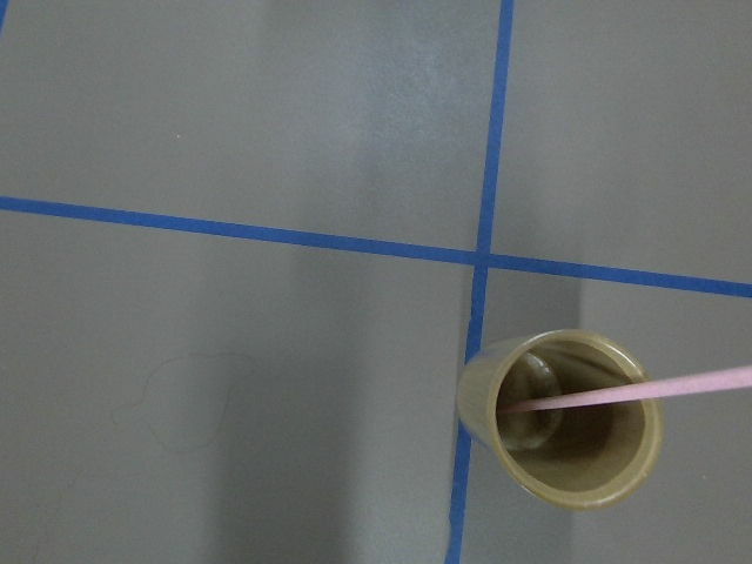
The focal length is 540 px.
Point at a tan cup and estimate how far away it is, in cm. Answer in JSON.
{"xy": [581, 457], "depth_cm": 30.6}
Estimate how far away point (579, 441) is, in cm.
32.7
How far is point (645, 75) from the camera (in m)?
0.410
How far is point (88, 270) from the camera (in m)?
0.400
